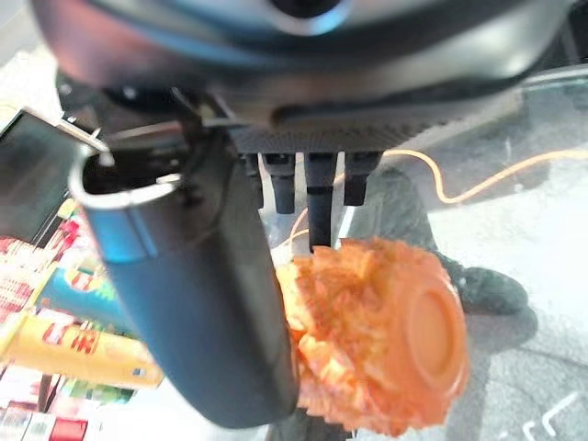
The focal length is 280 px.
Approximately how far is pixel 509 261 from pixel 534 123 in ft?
0.36

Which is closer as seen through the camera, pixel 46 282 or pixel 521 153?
pixel 521 153

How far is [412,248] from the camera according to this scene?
5.06 inches

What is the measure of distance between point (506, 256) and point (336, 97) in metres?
0.18

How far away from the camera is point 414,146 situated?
0.29 m

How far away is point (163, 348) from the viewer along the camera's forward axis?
0.206ft

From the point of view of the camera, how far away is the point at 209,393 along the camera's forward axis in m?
0.07

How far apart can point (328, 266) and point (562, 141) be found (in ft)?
0.62

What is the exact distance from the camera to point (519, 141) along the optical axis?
20.3 centimetres

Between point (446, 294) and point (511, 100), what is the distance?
20.2 centimetres

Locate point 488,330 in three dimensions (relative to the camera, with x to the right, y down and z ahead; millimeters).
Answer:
(114, 59, 160)

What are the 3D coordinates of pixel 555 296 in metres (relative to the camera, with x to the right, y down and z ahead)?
(0.140, 0.036, 0.145)

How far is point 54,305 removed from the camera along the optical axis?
0.38 m

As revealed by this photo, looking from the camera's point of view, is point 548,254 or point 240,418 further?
point 548,254

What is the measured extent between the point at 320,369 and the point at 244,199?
0.07 m

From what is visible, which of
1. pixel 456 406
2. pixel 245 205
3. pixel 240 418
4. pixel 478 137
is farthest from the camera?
pixel 478 137

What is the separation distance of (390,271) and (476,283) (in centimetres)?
10.4

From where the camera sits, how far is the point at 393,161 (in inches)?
11.98

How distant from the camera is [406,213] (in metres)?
0.25

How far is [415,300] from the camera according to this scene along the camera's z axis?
10.7cm

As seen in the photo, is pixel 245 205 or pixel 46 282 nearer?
pixel 245 205

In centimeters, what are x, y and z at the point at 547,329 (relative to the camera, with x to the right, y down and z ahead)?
(13.2, 5.2, 14.1)

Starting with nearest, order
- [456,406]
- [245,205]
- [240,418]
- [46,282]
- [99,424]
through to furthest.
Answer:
[245,205] → [240,418] → [456,406] → [46,282] → [99,424]
